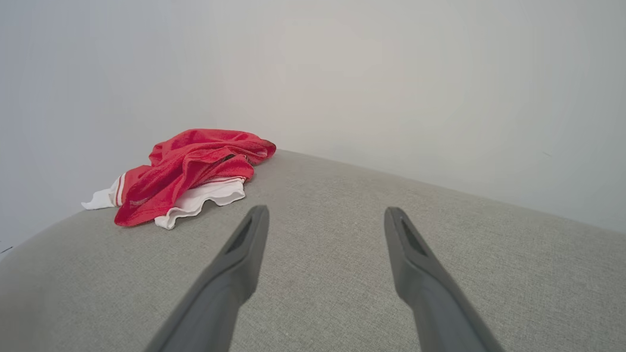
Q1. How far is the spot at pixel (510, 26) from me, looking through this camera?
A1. The camera is 46.2 cm from the spot at pixel (510, 26).

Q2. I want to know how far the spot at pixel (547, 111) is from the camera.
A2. It's 48.2 cm away.

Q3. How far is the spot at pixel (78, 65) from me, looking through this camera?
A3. Maybe 88.7 cm.

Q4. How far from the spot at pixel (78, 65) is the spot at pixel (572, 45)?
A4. Close to 122.0 cm.

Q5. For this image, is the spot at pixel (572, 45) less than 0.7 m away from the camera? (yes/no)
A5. Yes.

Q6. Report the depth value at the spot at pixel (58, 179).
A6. Roughly 97.3 cm.

